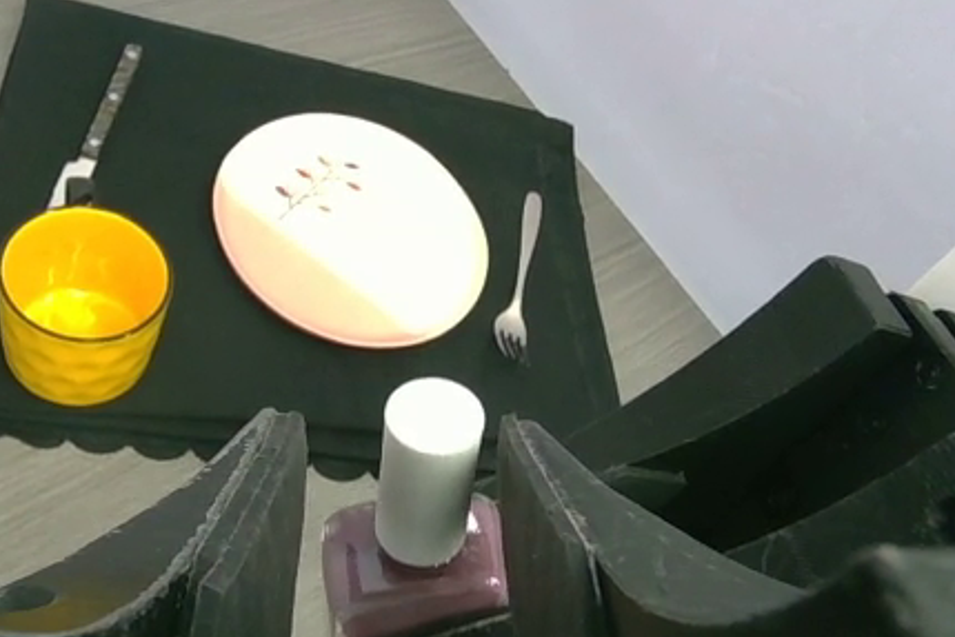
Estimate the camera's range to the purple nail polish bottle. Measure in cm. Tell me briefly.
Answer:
About 15.0 cm.
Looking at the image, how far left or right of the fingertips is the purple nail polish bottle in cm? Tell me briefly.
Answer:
Roughly 0.2 cm to the right.
